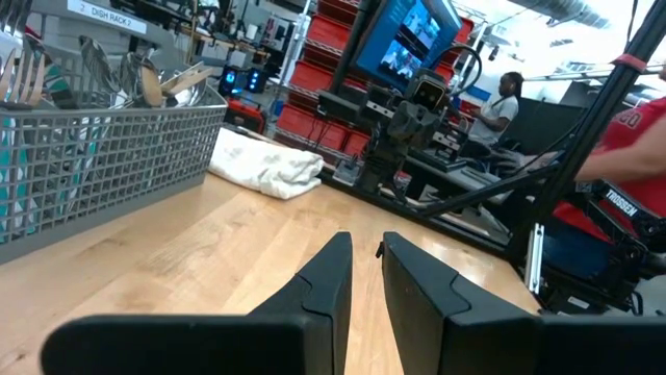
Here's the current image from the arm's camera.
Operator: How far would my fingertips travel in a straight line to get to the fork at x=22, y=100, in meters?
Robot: 0.270
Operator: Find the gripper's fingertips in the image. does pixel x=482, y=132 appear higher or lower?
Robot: higher
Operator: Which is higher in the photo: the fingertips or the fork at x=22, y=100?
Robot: the fork at x=22, y=100
